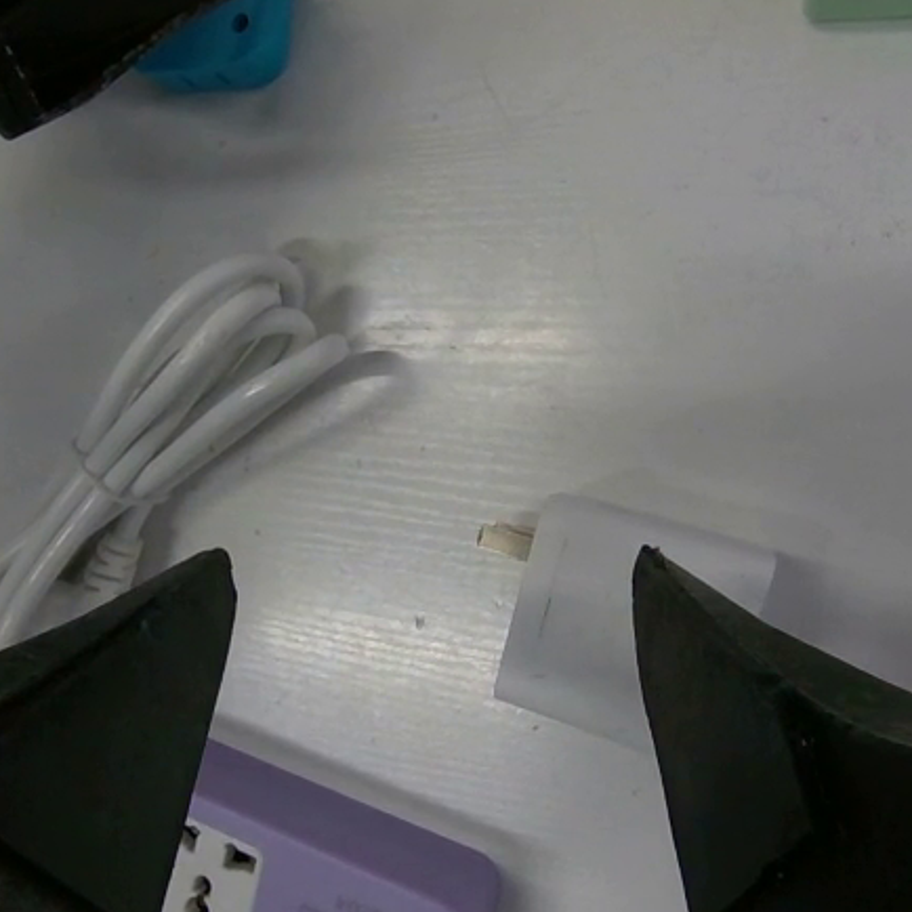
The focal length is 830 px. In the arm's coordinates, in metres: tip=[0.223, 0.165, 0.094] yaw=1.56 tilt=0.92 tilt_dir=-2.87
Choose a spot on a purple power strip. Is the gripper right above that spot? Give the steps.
Purple power strip: at (364, 896)
Where the gripper would land: (520, 547)
Offset right in the picture ≈ -0.042 m
Offset up in the picture ≈ -0.093 m
Picture right, in the arm's axes = (cos(yaw), sin(yaw)) = (cos(1.56), sin(1.56)) = (0.011, 1.000)
Picture up, in the arm's axes = (-sin(yaw), cos(yaw)) = (-1.000, 0.011)
Move = offset right × picture right + offset up × picture up = -0.042 × (0.011, 1.000) + (-0.093) × (-1.000, 0.011) = (0.093, -0.043) m
Goal = tip + move = (0.223, 0.165) + (0.093, -0.043) = (0.316, 0.122) m
Distance to move = √(0.093² + (-0.043)²) = 0.102 m
Lined up (within 0.02 m)? 0.102 ≥ 0.02, so no
